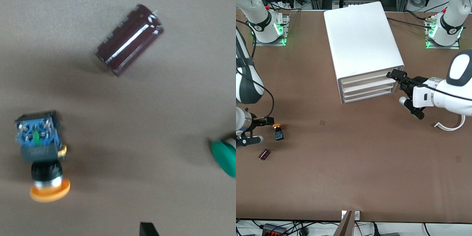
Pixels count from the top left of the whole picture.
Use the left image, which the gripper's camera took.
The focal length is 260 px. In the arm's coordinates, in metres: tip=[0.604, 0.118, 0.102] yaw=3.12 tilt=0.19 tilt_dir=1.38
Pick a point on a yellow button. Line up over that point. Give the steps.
Yellow button: at (43, 160)
Where the gripper would land: (74, 162)
Offset right in the picture ~ -0.027 m
Offset up in the picture ~ 0.014 m
Picture right, in the arm's axes = (cos(yaw), sin(yaw)) = (cos(3.12), sin(3.12)) = (-1.000, 0.022)
Picture up, in the arm's axes = (-sin(yaw), cos(yaw)) = (-0.022, -1.000)
Move = offset right * picture right + offset up * picture up = -0.027 * (-1.000, 0.022) + 0.014 * (-0.022, -1.000) = (0.027, -0.015) m
Target = tip + move = (0.604, 0.118) + (0.027, -0.015) = (0.631, 0.103) m
Distance to move = sqrt(0.027**2 + (-0.015)**2) = 0.031 m
Lined up before the move (within 0.02 m)? 0.031 >= 0.02, so no
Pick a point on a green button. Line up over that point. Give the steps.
Green button: at (232, 157)
Where the gripper would land: (74, 162)
Offset right in the picture ~ 0.143 m
Offset up in the picture ~ 0.016 m
Picture right, in the arm's axes = (cos(yaw), sin(yaw)) = (cos(3.12), sin(3.12)) = (-1.000, 0.022)
Picture up, in the arm's axes = (-sin(yaw), cos(yaw)) = (-0.022, -1.000)
Move = offset right * picture right + offset up * picture up = 0.143 * (-1.000, 0.022) + 0.016 * (-0.022, -1.000) = (-0.143, -0.013) m
Target = tip + move = (0.604, 0.118) + (-0.143, -0.013) = (0.461, 0.105) m
Distance to move = sqrt((-0.143)**2 + (-0.013)**2) = 0.144 m
Lined up before the move (within 0.02 m)? 0.144 >= 0.02, so no
